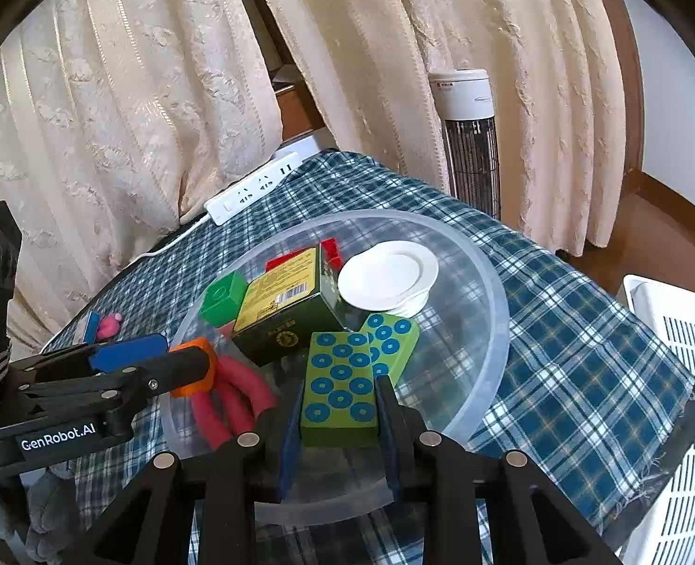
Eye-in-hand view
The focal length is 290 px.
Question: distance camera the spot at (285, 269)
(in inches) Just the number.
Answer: 7.6

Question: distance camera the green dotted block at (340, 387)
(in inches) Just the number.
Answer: 4.4

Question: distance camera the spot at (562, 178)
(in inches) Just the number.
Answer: 30.1

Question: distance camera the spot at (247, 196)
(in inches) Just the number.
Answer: 17.8

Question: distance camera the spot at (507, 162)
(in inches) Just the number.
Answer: 26.2

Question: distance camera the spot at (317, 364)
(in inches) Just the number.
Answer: 4.8

